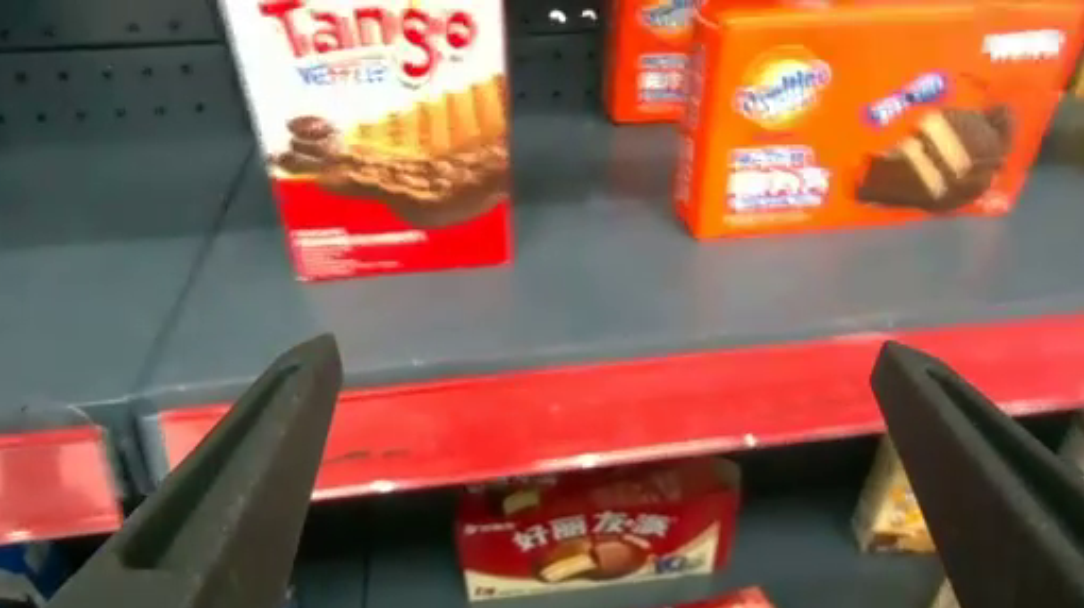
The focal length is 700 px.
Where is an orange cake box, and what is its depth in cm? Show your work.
Position in the image: (864, 117)
Edges: (683, 120), (1051, 120)
Size in the image = 1051 - 683 = 368 px
True size ≈ 17.8 cm
Distance = focal length × true size / size in the image = 700 × 17.8 / 368 = 33.9 cm
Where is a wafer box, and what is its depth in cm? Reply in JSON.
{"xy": [385, 128], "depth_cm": 27.8}
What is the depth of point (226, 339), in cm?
28.0
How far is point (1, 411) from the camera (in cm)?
24.9
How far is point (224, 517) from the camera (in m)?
0.082
